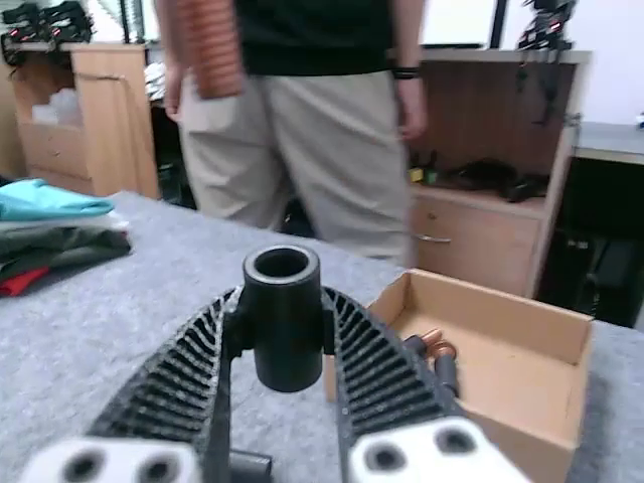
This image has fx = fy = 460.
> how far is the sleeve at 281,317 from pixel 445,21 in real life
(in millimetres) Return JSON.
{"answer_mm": 1387}
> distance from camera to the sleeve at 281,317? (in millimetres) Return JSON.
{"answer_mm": 116}
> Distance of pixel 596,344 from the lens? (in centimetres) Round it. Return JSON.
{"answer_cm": 37}
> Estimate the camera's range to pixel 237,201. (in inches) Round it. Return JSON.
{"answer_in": 33}
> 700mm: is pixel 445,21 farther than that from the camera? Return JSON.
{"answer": true}
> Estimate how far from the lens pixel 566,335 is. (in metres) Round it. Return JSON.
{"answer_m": 0.35}
